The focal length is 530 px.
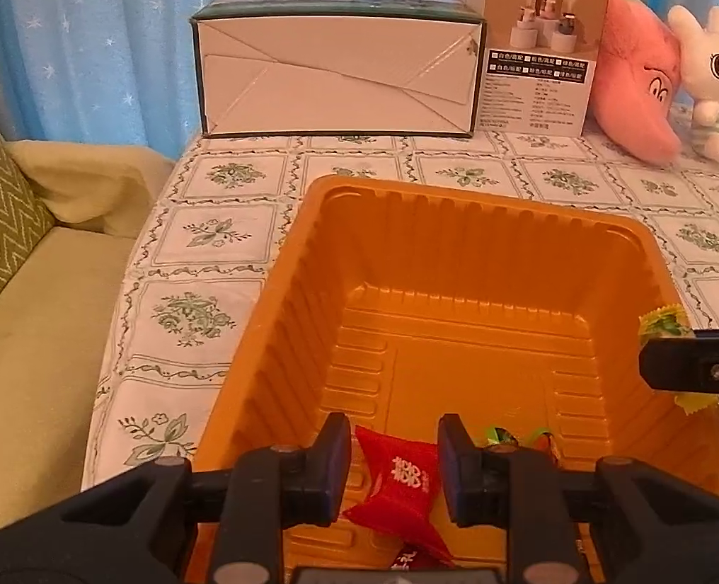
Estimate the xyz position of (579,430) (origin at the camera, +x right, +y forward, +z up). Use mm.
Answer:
(118, 259, -74)

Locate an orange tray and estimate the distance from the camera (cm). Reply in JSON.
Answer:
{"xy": [298, 275], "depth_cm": 25.6}

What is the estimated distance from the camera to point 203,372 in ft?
0.931

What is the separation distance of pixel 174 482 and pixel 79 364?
0.745 metres

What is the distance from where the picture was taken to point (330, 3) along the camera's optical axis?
0.454 m

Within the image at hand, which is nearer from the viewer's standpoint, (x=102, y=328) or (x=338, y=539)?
(x=338, y=539)

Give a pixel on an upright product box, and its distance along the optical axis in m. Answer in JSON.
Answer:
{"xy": [535, 48], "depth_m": 0.469}

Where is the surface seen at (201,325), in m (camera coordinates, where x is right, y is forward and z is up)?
(-0.096, 0.309, -0.020)

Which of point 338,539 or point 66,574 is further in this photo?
point 338,539

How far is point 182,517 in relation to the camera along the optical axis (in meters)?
0.085

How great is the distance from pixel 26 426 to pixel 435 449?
65.4 centimetres

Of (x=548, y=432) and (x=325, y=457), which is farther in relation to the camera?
(x=548, y=432)

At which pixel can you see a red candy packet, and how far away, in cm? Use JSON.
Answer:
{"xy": [397, 480], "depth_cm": 20.6}

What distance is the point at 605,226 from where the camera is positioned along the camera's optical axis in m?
0.296

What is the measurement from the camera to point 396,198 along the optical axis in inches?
12.21

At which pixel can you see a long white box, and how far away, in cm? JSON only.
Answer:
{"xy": [340, 83], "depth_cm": 47.1}

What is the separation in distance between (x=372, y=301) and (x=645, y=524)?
0.878 ft

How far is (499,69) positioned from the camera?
0.485 metres

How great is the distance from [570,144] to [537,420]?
1.189 ft

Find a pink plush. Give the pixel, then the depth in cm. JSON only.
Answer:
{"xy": [637, 83], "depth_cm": 48.8}

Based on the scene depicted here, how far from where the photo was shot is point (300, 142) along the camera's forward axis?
19.35 inches

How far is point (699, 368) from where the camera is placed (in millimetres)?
144
